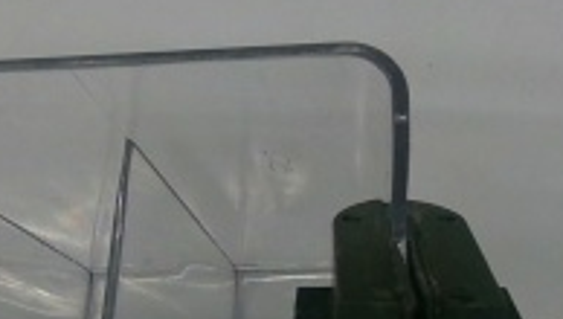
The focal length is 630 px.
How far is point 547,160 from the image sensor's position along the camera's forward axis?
17.4 centimetres

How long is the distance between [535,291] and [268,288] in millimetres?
72

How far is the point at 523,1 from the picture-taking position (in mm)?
196

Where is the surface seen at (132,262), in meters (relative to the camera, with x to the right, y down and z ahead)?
(-0.042, 0.030, 0.182)

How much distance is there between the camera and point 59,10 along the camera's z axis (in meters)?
0.22

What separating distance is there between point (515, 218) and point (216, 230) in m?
0.08

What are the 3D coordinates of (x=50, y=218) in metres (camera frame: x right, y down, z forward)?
(-0.067, 0.018, 0.190)

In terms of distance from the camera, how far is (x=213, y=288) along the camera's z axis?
176 millimetres

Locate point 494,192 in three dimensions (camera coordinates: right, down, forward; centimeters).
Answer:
(6.0, 0.9, 17.2)

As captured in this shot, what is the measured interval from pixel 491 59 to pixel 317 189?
67mm

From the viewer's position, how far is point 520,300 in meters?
0.16

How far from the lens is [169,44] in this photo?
0.21 m

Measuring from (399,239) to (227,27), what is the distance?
0.426ft

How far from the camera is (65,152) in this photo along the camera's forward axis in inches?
7.59

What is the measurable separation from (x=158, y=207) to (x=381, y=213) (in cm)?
9.6

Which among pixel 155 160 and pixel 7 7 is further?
pixel 7 7

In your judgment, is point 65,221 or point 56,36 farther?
point 56,36

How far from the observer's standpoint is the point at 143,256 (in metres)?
0.18

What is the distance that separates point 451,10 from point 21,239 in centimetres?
14.7

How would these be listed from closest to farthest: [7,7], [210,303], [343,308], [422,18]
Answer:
1. [343,308]
2. [210,303]
3. [422,18]
4. [7,7]

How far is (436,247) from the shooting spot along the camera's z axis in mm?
89

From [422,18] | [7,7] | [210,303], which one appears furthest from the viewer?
[7,7]

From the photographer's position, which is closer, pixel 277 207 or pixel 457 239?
pixel 457 239
